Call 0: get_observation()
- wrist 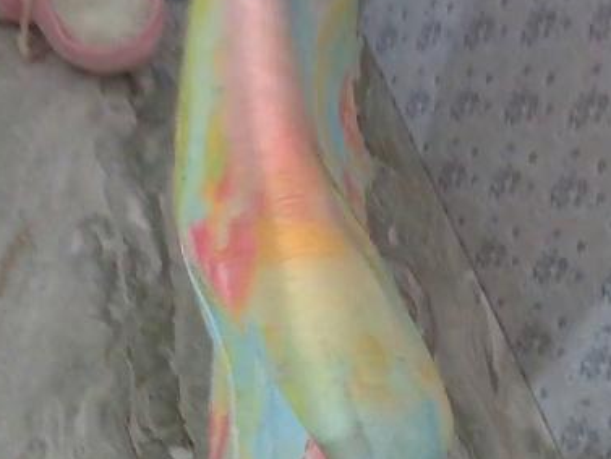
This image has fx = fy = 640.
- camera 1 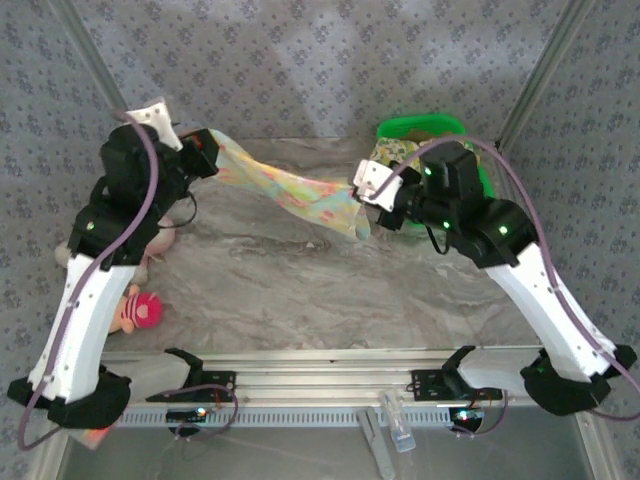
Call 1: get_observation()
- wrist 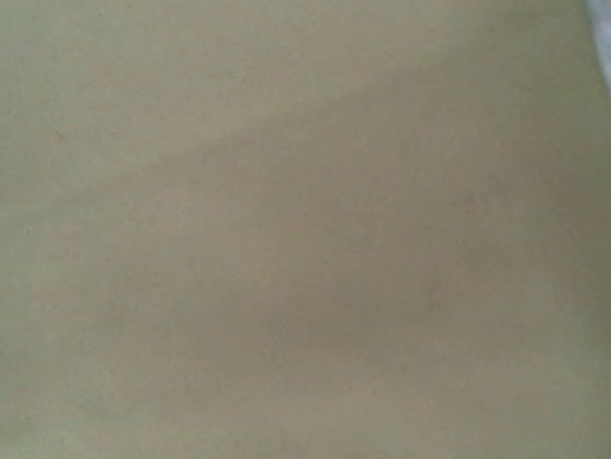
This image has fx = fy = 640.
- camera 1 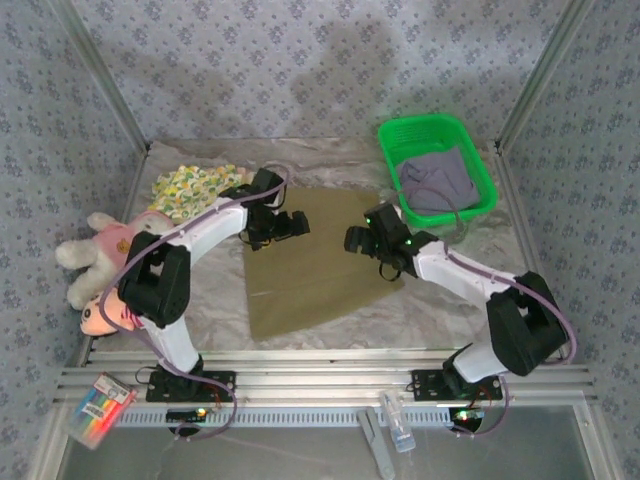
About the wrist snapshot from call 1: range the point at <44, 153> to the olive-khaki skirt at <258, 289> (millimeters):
104
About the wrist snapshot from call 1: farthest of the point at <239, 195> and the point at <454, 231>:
point at <239, 195>
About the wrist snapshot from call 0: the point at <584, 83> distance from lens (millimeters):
636
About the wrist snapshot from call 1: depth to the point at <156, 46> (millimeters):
238
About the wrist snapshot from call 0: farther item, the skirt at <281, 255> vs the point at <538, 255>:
point at <538, 255>
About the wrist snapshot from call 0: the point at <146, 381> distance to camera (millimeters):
512
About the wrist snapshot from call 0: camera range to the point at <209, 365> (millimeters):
542
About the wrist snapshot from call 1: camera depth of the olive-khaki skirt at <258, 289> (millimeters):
202
